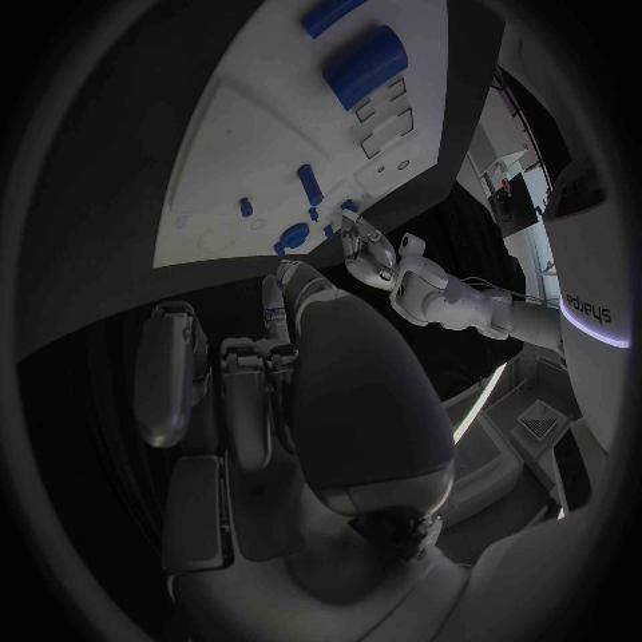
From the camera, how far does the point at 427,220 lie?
1.02m

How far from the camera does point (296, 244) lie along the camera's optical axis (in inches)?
13.97

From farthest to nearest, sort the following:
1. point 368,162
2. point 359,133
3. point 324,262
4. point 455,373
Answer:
point 455,373, point 324,262, point 368,162, point 359,133

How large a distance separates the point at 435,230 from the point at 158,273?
1.41 m

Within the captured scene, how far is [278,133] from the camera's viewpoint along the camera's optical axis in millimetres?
118

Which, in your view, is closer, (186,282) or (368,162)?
(368,162)

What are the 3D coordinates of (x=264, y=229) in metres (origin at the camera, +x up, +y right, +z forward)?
(0.121, -0.086, 0.276)

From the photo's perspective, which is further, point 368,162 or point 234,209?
point 368,162

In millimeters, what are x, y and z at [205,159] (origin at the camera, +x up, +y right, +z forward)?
(102, -88, 104)

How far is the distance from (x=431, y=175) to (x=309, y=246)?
34.9 cm

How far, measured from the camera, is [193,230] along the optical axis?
0.18 meters

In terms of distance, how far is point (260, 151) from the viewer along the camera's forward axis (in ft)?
0.42

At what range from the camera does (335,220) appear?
373mm

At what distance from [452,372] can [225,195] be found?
1.38 meters

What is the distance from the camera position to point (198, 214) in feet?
0.55

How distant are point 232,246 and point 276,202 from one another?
0.11m

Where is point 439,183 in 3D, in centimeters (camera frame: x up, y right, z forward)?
(31.4, 35.4, 38.6)

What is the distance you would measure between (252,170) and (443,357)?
1265 mm

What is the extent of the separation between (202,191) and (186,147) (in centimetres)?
3.9

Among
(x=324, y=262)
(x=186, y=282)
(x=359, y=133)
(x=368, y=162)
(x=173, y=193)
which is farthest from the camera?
(x=324, y=262)

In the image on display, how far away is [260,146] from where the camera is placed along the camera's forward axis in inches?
4.79

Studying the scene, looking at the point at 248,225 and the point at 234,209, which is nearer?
the point at 234,209

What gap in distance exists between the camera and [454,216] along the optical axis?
3.298 feet
